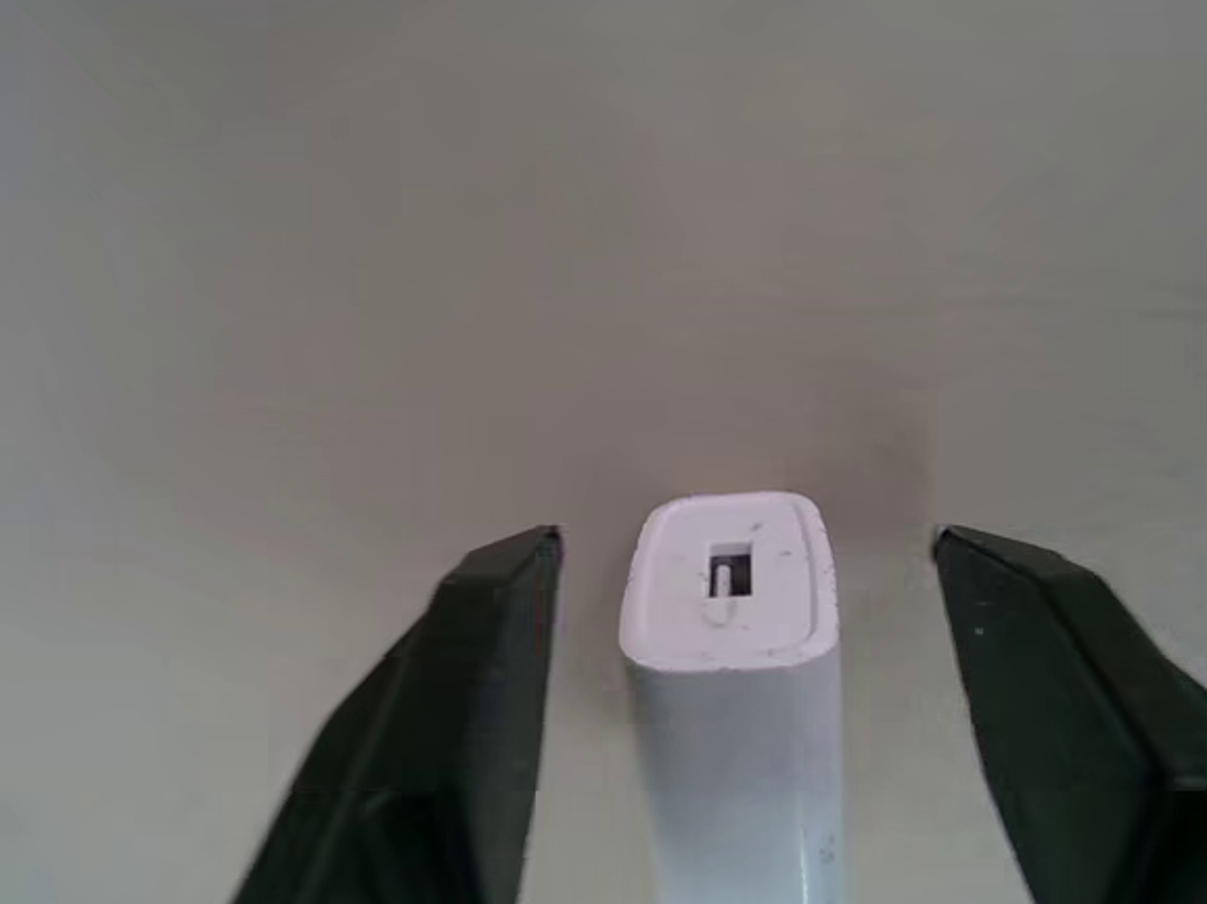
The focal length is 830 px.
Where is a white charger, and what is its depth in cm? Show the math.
Pixel: (735, 699)
Opposite edges: (635, 741), (842, 730)
Apparent size = √((842 − 635)² + (741 − 730)²) = 207 px
Actual size ≈ 2.3 cm
Depth = focal length × actual size ÷ apparent size = 830 × 2.3 ÷ 207 = 9.2 cm
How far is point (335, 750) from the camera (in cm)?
7.0
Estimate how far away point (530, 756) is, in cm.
10.0
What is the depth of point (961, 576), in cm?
10.1
